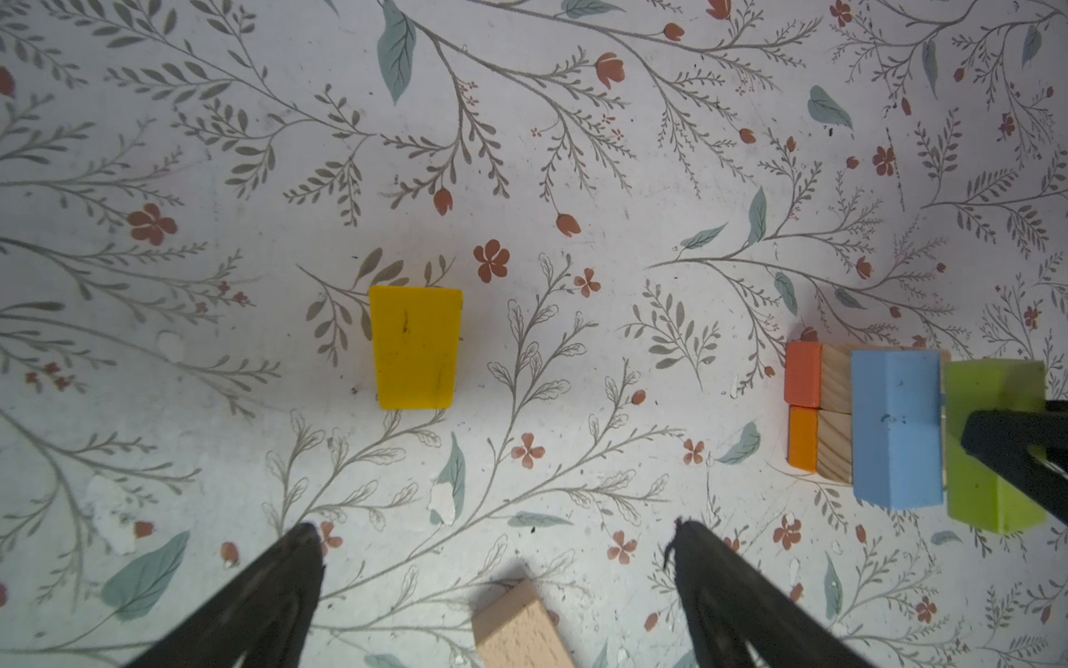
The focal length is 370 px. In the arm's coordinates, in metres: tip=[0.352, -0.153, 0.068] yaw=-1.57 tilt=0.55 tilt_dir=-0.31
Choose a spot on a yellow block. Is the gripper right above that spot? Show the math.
Yellow block: at (416, 347)
Going straight down, the gripper lands at: (470, 467)
Gap right in the image ≈ -0.022 m
Gap up in the image ≈ 0.047 m
Image right, in the arm's axes = (cos(yaw), sin(yaw)) = (cos(-1.57), sin(-1.57)) = (0.001, -1.000)
Image up, in the arm's axes = (-sin(yaw), cos(yaw)) = (1.000, 0.001)
Move = gap right × image right + gap up × image up = -0.022 × (0.001, -1.000) + 0.047 × (1.000, 0.001) = (0.047, 0.022) m
Target = tip + move = (0.352, -0.153) + (0.047, 0.022) = (0.399, -0.131) m
Distance to move = √(0.047² + 0.022²) = 0.052 m
Lined up (within 0.02 m)? 0.052 ≥ 0.02, so no
